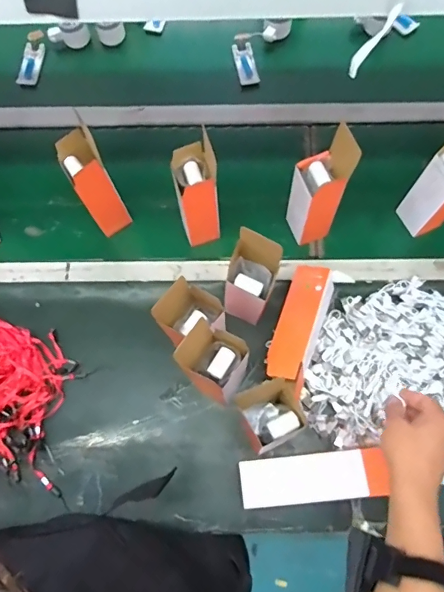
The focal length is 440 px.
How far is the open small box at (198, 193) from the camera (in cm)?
74.5
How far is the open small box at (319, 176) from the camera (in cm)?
71.6
